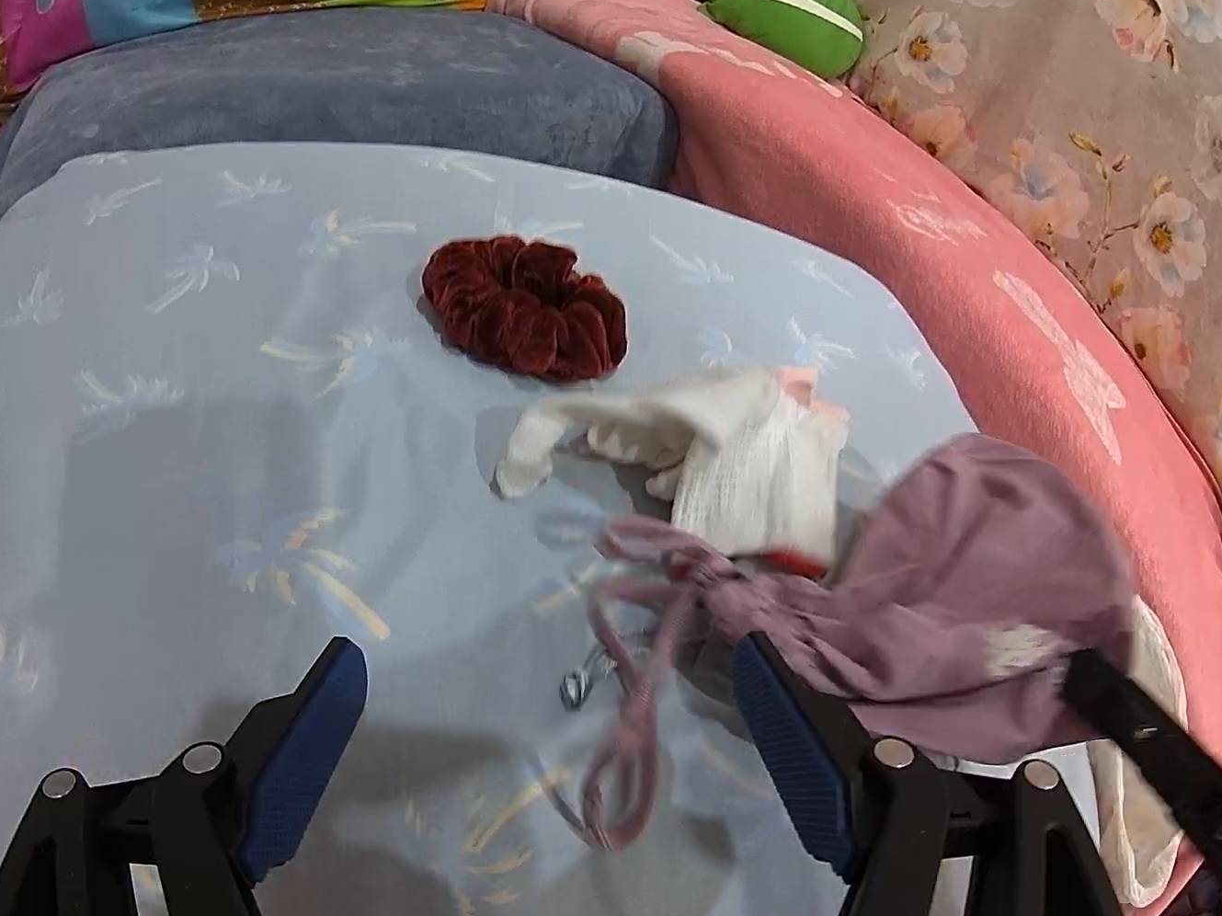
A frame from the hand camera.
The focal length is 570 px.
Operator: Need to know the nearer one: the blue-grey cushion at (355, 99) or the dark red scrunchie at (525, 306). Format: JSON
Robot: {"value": "dark red scrunchie"}
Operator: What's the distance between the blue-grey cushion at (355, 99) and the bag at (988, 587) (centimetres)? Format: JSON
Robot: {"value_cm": 52.1}
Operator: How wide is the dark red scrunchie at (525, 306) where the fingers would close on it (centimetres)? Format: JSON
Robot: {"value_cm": 8.5}
